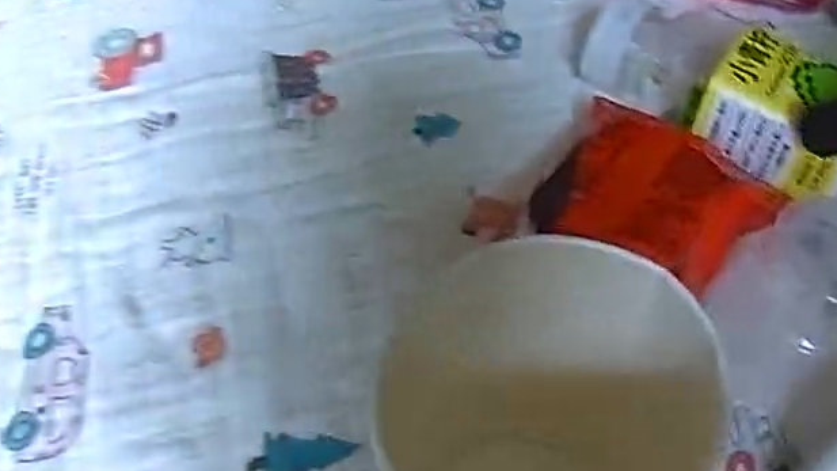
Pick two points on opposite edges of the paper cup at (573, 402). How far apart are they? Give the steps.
True size ~ 6.6 cm
Edges: (375, 402), (726, 402)
Size in pixels = 726 - 375 = 351 px
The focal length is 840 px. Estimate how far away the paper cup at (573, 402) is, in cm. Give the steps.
Distance = focal length * true size / size in pixels = 840 * 6.6 / 351 = 15.8 cm
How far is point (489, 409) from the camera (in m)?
0.164
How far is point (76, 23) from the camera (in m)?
0.339
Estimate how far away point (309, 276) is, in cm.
26.8
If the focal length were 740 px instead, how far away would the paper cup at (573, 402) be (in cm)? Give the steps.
Distance = focal length * true size / size in pixels = 740 * 6.6 / 351 = 13.9 cm
